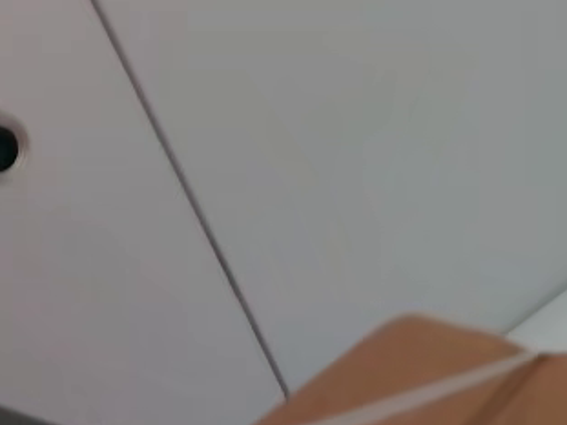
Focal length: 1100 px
**Checking: how far is point x=152, y=424 from my camera right now?
A: 145.7 cm B: 88.4 cm**
B

**Please determine how far apart point x=57, y=104 and point x=199, y=228 are.
A: 23.5 cm B: 14.7 cm C: 37.5 cm**
B

**Quick one: depth of point x=378, y=115?
A: 24.9 cm B: 48.3 cm C: 12.9 cm D: 93.4 cm**
D

**I want to know how far point x=143, y=4 is from point x=378, y=115.
A: 14.4 cm B: 22.2 cm C: 34.3 cm D: 9.3 cm**
B

**Not the pixel distance, the real one: how far is point x=152, y=424 from point x=319, y=6?
A: 140.8 cm B: 35.8 cm C: 71.0 cm D: 18.1 cm**
B

**So how far away from us is point x=319, y=6 in this picture?
A: 89.7 cm B: 184.8 cm**
A

**how far away is point x=143, y=4 from the camera in this shot
A: 148.1 cm B: 47.4 cm C: 83.8 cm D: 26.8 cm**
C

